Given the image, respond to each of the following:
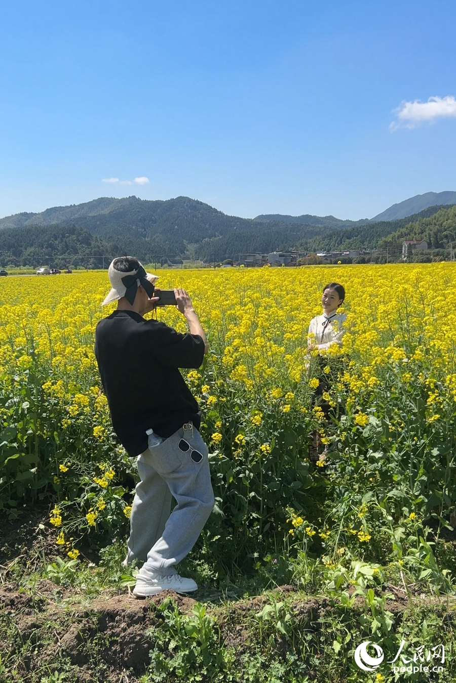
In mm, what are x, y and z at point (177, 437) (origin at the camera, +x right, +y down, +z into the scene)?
(-275, 524, 2723)

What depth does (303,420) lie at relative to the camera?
376 centimetres

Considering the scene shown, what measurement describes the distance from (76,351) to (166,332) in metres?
2.24

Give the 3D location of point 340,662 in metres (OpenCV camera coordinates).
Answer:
(0.53, 1.50, 2.33)

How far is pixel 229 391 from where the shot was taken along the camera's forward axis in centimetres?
385

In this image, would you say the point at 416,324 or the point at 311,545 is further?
the point at 416,324

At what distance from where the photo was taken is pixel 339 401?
4.02 m

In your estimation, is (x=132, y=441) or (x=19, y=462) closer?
(x=132, y=441)

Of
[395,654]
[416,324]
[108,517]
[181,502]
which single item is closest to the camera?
[395,654]

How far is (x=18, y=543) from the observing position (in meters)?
3.47

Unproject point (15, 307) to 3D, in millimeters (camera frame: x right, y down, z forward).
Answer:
(-3184, -505, 7480)

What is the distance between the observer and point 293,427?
3637 millimetres

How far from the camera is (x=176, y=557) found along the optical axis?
2.65 metres

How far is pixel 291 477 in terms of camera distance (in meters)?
3.56

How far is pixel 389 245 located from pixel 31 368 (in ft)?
171

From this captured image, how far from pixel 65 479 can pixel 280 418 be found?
1.69 m

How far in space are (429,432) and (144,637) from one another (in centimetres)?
221

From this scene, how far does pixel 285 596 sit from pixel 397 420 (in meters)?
1.44

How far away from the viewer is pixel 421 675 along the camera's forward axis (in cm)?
223

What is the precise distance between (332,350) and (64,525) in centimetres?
248

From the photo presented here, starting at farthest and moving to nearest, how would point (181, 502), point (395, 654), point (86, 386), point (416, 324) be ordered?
point (416, 324), point (86, 386), point (181, 502), point (395, 654)

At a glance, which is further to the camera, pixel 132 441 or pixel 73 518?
pixel 73 518

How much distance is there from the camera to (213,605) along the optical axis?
2598 mm
